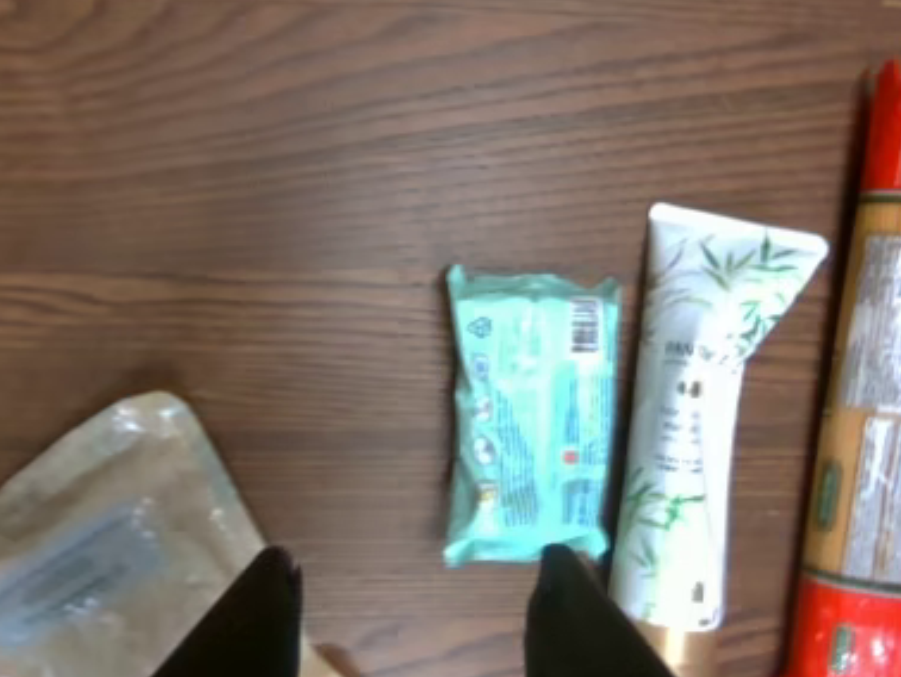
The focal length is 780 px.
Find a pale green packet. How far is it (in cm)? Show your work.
Position in the image: (537, 323)
Endpoints: (530, 562), (532, 276)
Apparent size = √((532 − 530)² + (562 − 276)²) = 286 px
Real size ≈ 12.6 cm
Distance from the camera = focal length × real size ÷ apparent size = 780 × 12.6 ÷ 286 = 34.4 cm
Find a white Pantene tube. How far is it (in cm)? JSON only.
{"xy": [728, 265], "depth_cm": 34.1}
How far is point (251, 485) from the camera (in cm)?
35.2
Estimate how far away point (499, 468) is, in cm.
33.3
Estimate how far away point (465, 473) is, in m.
0.332
